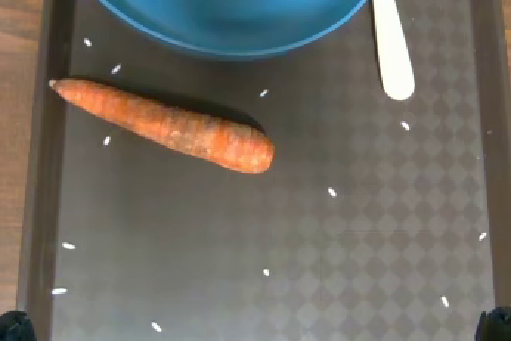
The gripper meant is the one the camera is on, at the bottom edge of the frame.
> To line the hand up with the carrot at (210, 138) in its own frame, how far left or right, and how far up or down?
Left: 2.4 cm and down: 3.1 cm.
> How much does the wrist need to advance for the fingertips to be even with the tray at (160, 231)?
16.2 cm.
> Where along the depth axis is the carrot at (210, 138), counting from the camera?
26.7 cm.
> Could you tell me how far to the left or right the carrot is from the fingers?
Left: 2.4 cm.
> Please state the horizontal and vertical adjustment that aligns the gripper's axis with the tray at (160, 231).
Left: 5.4 cm and down: 8.4 cm.
